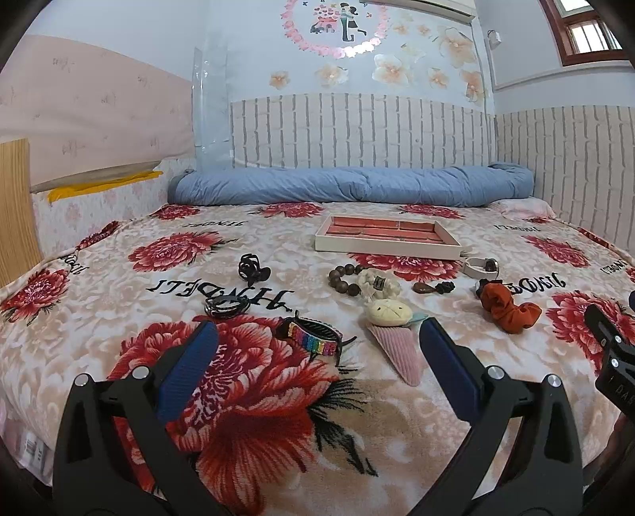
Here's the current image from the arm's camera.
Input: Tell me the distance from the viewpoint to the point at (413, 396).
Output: It's 0.179 metres away.
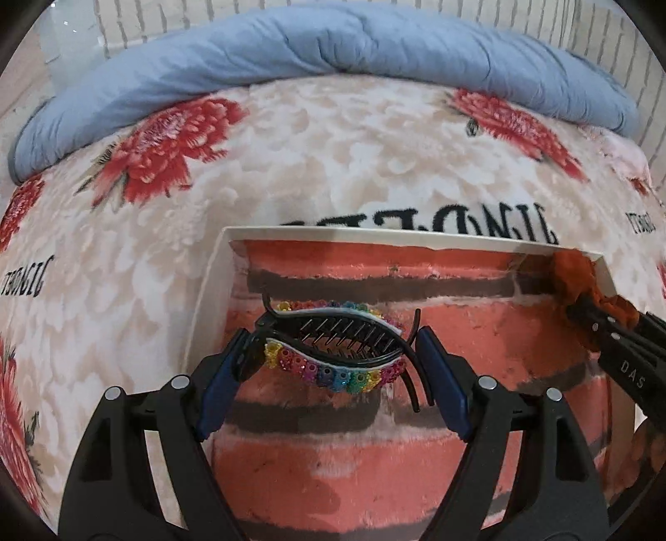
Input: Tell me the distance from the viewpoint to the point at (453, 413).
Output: It's 0.064 metres away.
